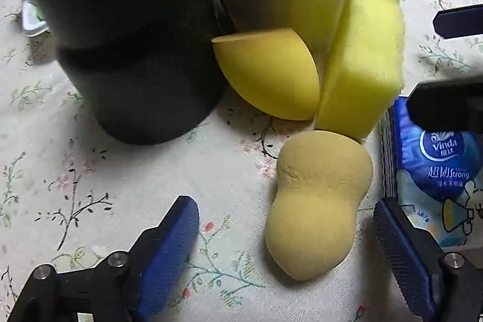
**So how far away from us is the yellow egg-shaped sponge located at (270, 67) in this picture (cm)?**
12 cm

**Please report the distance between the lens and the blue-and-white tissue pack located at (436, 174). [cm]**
11 cm

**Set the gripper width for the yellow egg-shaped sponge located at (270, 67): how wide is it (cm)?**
4 cm

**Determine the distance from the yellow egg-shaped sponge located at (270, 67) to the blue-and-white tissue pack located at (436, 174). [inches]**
3 in

